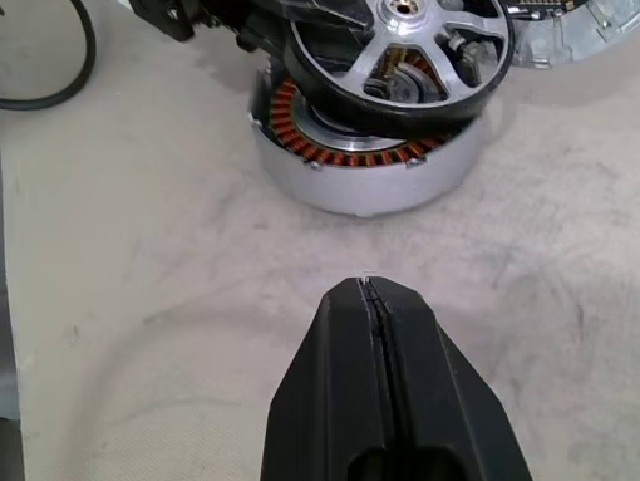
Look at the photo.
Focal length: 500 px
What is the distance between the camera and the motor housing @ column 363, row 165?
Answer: Close to 17.5 centimeters.
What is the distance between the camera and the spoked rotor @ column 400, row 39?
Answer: Close to 17.0 centimeters.
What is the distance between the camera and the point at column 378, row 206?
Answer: Close to 18.1 centimeters.
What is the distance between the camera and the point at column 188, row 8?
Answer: Close to 19.0 centimeters.
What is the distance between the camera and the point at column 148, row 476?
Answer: Close to 14.4 centimeters.
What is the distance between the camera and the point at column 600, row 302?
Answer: Close to 16.3 centimeters.
